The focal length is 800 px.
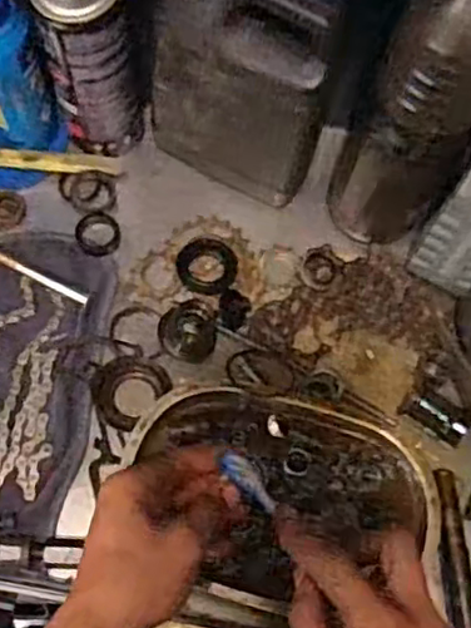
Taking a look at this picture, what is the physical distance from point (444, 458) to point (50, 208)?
36.7 cm

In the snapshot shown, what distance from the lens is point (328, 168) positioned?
676 millimetres

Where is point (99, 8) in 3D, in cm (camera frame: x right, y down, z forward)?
(-9.2, -20.1, 55.4)

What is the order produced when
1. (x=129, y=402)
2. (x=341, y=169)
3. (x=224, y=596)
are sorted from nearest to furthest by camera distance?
(x=224, y=596)
(x=129, y=402)
(x=341, y=169)

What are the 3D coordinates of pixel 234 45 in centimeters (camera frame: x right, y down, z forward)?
(-0.2, -17.1, 54.6)

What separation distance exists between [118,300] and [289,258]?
14.1 centimetres

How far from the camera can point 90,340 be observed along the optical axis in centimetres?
61.6

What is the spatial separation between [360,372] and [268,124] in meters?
0.196

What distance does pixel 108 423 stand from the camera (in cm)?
58.8

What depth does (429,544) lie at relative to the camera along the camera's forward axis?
556mm

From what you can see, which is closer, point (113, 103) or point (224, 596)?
point (224, 596)

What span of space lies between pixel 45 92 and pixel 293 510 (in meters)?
0.371

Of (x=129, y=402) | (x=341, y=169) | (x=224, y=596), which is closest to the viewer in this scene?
(x=224, y=596)

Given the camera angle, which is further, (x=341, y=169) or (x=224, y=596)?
(x=341, y=169)

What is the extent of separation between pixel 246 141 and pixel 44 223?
17.7 centimetres

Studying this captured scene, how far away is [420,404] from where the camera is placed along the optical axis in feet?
2.000

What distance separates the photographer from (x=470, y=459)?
0.592m

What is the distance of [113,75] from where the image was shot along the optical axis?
1.993 ft

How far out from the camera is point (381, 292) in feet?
2.134

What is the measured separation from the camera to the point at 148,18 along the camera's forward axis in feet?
1.863

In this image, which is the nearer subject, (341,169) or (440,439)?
(440,439)

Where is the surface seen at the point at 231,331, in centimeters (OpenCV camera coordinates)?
(-0.5, 1.5, 63.6)

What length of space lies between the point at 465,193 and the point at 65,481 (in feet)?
1.103
